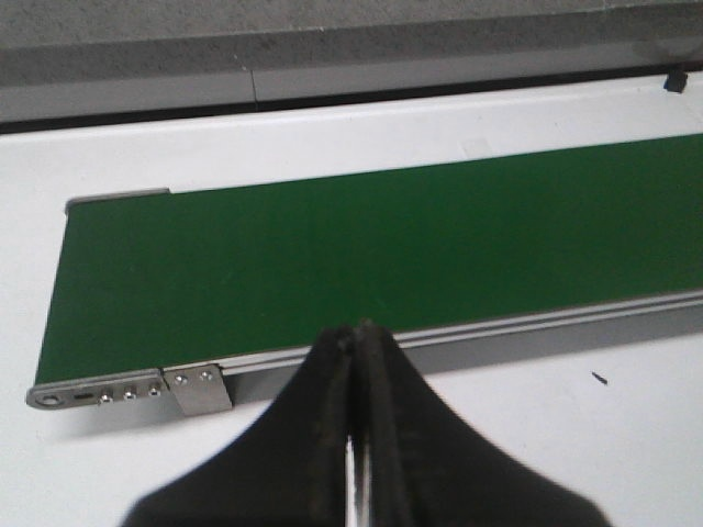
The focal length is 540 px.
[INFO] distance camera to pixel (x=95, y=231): 40.7 centimeters.
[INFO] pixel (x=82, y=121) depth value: 57.9 centimeters.
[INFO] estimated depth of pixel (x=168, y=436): 38.4 centimeters.
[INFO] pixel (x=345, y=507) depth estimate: 8.6 centimeters.
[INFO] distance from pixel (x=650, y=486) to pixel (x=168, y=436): 33.3 centimeters.
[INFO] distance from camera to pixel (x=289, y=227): 41.2 centimeters.
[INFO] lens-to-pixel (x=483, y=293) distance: 37.7 centimeters.
